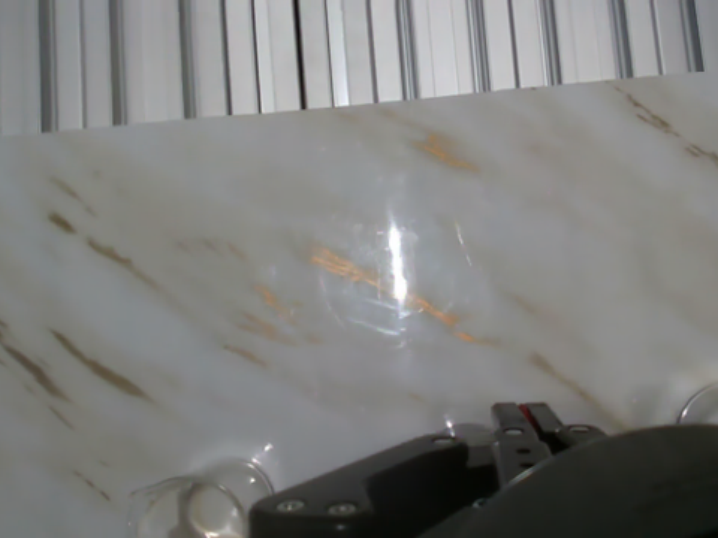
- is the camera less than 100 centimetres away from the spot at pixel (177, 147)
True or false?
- True
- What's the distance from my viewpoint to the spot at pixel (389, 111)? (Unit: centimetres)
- 42.5 centimetres
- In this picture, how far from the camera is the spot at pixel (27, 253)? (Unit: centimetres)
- 43.2 centimetres
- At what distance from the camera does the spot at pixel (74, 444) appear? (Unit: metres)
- 0.416 metres
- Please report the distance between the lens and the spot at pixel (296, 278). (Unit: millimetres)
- 418 millimetres
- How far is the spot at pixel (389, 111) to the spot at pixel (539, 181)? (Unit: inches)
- 4.1 inches
